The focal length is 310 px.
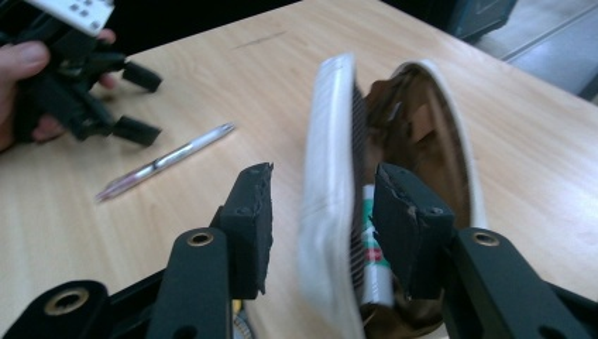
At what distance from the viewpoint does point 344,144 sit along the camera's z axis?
0.168 metres

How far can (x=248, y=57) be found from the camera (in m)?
0.424

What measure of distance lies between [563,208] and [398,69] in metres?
0.192

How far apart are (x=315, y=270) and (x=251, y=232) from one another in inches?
3.19

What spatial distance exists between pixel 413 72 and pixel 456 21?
4.405ft

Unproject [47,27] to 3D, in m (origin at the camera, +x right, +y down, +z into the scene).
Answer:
(-0.205, -0.117, 0.249)

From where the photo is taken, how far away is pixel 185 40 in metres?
0.454

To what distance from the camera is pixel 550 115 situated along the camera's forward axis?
0.346 m

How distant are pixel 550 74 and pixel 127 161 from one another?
1893 millimetres

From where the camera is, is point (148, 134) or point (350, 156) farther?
point (148, 134)

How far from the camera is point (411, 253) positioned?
0.255 ft

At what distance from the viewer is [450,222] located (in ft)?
0.239

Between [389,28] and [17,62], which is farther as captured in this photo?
[389,28]

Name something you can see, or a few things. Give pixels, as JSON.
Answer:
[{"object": "small white tube", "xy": [374, 271]}]

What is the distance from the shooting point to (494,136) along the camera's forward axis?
1.070ft

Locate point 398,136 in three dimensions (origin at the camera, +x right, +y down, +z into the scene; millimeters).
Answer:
(87, -29, 264)

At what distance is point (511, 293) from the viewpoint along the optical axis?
54 millimetres

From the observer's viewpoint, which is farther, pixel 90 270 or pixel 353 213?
pixel 90 270
